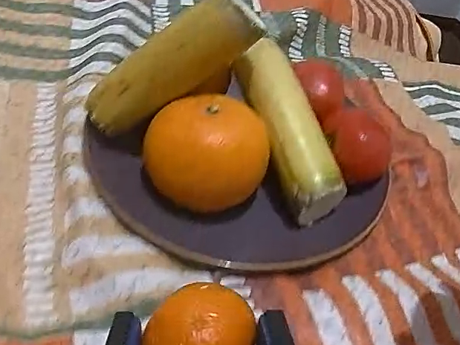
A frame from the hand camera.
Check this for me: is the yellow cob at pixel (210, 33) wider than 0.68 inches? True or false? True
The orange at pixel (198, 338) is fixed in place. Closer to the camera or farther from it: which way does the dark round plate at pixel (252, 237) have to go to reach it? closer
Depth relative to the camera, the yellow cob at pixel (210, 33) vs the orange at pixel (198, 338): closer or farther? farther
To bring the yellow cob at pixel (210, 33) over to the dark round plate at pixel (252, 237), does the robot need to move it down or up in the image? down
